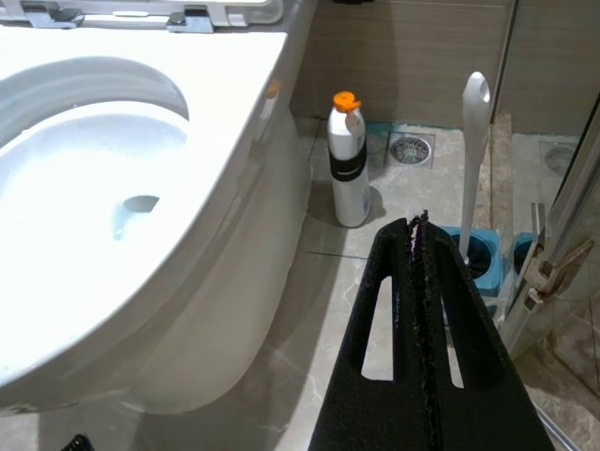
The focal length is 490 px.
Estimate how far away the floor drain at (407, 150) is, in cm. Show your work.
True size ~ 8.5 cm
Opposite edges: (390, 150), (430, 150)
Size in pixels = 430 - 390 = 40 px
Depth = focal length * true size / size in pixels = 490 * 8.5 / 40 = 104.1 cm
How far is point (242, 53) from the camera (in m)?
0.555
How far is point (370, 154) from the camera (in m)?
1.035
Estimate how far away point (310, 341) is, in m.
0.809
